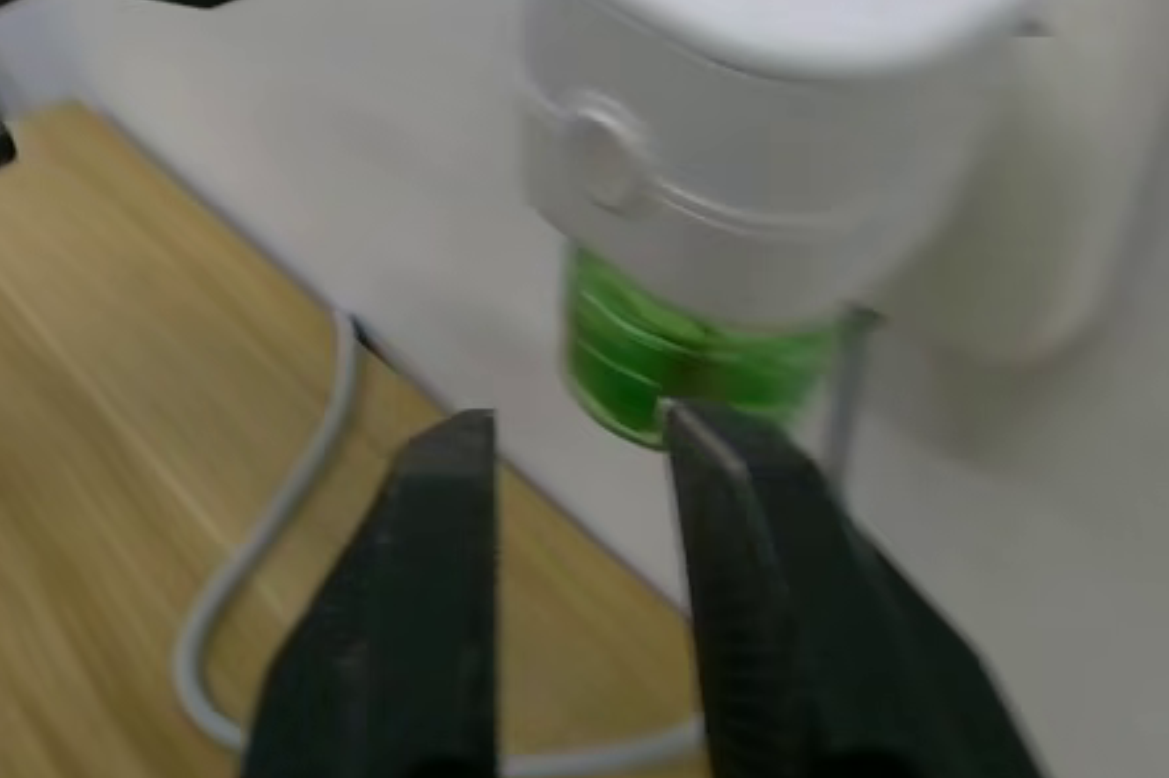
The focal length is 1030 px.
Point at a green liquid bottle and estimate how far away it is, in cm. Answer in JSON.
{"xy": [637, 352], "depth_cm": 16.3}
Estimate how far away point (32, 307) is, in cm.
49.2
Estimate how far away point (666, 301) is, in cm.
14.1
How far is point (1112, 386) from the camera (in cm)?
19.1
